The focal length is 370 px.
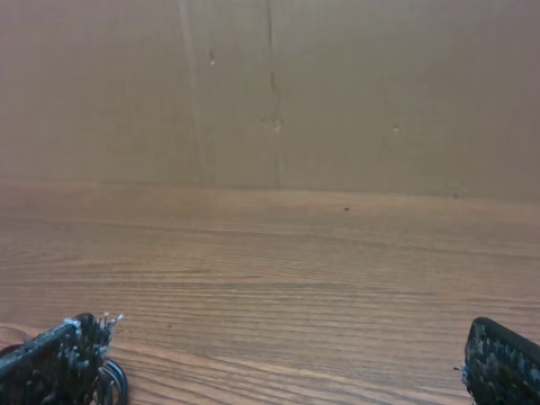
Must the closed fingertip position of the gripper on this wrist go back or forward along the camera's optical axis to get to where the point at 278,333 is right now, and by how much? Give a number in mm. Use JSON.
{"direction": "forward", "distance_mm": 250}

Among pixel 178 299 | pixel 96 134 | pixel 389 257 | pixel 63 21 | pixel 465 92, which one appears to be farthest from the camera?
pixel 96 134

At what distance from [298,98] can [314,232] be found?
0.725 ft

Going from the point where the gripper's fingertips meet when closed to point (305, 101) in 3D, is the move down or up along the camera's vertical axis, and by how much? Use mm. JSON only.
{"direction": "up", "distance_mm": 195}

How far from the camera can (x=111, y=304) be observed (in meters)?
0.41

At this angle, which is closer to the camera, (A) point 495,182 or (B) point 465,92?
(B) point 465,92

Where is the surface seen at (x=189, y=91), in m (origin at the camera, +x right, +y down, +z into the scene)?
(-0.136, -0.189, 0.627)

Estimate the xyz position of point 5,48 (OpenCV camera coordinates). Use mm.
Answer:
(-486, -282, 692)

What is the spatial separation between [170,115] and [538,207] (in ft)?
2.02

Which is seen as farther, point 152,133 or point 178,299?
point 152,133

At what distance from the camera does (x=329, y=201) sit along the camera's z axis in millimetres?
592

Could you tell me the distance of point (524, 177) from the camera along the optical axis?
0.54m

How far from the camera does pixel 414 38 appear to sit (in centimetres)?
50.2

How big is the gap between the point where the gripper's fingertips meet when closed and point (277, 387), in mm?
228

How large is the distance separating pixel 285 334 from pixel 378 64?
0.40 metres

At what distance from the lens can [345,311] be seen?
1.193 feet

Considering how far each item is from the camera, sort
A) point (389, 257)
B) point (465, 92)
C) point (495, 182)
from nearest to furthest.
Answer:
1. point (389, 257)
2. point (465, 92)
3. point (495, 182)

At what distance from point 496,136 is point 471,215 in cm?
12.5

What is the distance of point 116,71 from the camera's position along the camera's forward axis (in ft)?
2.13

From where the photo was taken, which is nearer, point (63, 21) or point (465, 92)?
point (465, 92)

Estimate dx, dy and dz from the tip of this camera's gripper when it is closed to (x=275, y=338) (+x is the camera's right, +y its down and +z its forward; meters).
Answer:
(0.000, 0.092, 0.245)

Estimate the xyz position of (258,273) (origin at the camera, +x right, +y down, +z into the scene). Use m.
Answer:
(-0.013, 0.084, 0.431)

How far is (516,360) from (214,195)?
1.985 ft

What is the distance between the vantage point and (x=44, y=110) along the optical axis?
72.6 cm

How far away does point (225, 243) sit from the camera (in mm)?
502

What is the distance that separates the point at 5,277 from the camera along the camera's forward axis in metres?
0.47

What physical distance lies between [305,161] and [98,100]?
0.40m
